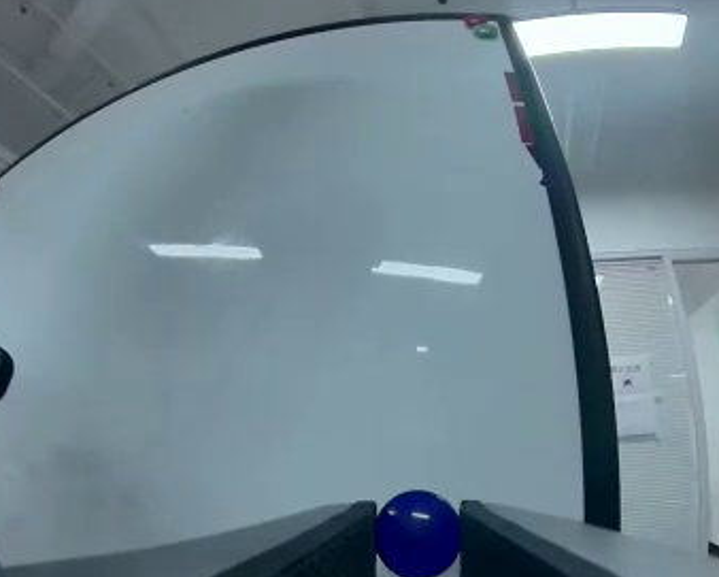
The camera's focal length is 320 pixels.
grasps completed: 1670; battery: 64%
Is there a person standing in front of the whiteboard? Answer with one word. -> No
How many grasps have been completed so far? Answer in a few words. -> 1670 grasps
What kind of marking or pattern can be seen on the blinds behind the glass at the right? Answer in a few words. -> Thin horizontal lines
Estimate the distance that separates the point at (420, 533) and the surface at (388, 88). -> 34.7 centimetres
Where along the depth axis is the point at (420, 533), counting from the camera? -> 8.6 centimetres
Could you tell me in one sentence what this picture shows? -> A gripper holds a shiny dark blue ball in front of a large whiteboard with a dark frame, in a room with ceiling lights.
